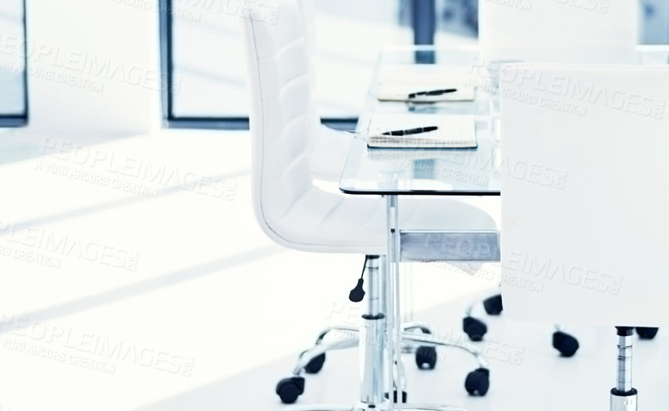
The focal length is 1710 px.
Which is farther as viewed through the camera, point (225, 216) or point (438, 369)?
point (225, 216)

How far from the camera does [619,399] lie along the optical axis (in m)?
3.56

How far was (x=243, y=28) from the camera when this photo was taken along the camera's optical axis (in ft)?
13.0

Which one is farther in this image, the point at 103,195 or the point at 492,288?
the point at 103,195

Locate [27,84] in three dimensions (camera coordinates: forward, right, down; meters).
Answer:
(8.36, -1.47, -0.59)

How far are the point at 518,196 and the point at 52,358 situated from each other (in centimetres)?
220

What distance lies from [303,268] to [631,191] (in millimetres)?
2864

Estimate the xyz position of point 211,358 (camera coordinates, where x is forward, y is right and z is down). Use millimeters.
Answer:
(5036, -354, 445)

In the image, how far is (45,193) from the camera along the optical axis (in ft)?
23.3

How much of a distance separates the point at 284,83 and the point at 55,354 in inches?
51.7

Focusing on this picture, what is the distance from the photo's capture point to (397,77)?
197 inches

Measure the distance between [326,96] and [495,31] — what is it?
2.76 m

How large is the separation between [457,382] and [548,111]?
5.72ft

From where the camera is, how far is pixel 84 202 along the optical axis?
22.9ft

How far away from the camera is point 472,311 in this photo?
5.37 metres

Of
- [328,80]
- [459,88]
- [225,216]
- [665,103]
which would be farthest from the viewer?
[328,80]

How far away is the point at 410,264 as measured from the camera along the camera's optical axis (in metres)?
5.87

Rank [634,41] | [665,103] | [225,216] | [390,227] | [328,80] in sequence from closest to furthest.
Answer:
[665,103] < [390,227] < [634,41] < [225,216] < [328,80]

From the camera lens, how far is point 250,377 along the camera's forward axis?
192 inches

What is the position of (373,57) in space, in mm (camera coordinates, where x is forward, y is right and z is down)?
(8314, 190, -722)

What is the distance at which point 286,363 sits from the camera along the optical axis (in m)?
4.98

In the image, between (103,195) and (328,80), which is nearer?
(103,195)

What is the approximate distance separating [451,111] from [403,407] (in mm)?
839
